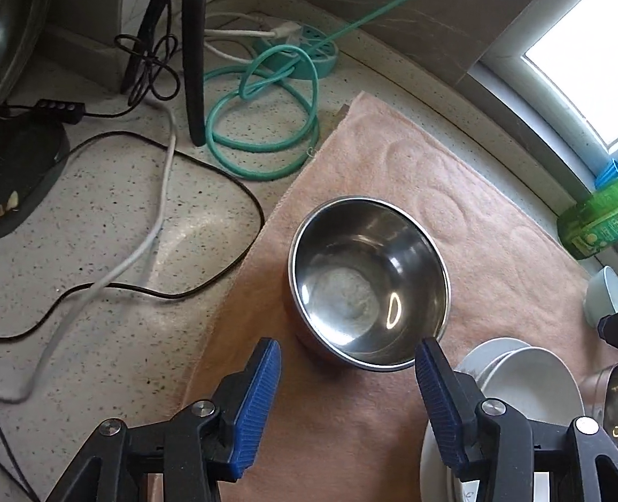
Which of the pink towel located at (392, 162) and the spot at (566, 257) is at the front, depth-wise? pink towel located at (392, 162)
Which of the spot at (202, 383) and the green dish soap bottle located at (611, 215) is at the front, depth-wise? spot at (202, 383)
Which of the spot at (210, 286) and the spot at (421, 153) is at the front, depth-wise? spot at (210, 286)
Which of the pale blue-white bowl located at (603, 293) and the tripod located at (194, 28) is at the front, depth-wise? tripod
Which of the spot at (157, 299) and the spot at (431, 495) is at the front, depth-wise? spot at (431, 495)
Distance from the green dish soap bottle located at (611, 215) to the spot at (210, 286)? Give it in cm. 59.0
